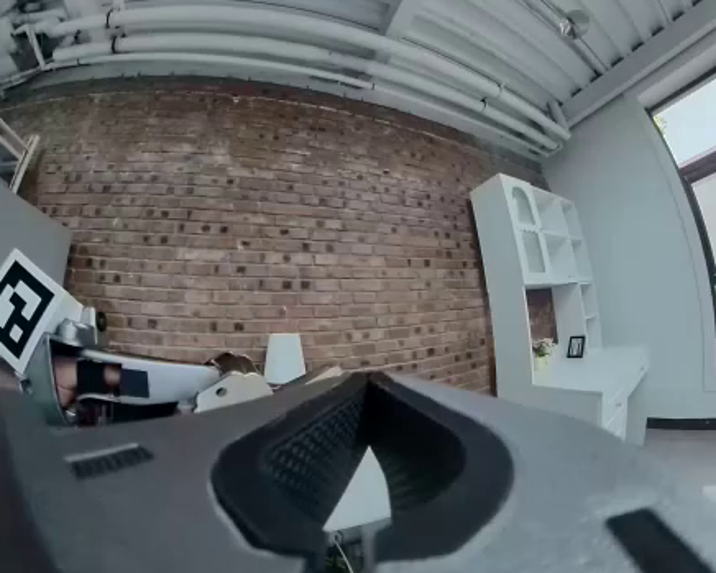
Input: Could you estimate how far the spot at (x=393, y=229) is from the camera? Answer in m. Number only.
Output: 1.289
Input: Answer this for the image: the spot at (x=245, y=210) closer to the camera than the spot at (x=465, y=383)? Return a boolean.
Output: True
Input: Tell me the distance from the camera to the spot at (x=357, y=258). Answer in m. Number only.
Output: 1.196
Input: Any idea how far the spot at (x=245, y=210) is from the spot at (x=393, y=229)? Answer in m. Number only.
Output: 0.750
